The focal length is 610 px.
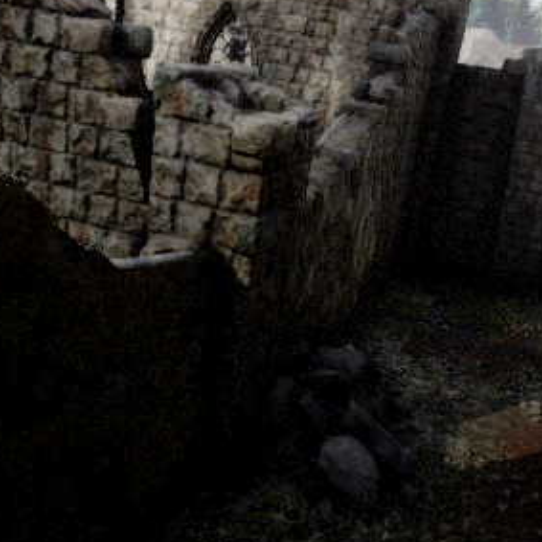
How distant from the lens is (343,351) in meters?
9.65

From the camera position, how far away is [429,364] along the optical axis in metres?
11.3

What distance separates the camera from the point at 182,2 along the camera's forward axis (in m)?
17.2

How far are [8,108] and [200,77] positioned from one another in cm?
271

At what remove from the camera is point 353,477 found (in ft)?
25.1

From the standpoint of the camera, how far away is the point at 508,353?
12131mm

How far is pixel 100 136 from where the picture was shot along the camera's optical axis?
7644 mm

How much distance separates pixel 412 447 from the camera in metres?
8.78

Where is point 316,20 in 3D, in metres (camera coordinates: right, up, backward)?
(1.26, 6.59, -15.64)

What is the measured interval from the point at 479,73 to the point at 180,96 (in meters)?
11.2

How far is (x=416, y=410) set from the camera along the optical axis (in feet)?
31.9

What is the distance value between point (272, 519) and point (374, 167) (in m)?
7.05

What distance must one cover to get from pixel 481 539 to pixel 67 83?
286 inches

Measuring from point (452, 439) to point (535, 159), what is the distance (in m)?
9.22

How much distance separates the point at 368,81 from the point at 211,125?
6.71 metres

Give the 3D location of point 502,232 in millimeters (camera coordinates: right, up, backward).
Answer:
(6392, 1062, -15972)

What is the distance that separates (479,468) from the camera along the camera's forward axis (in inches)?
330

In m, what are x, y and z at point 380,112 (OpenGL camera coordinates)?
(2.11, 3.04, -11.29)
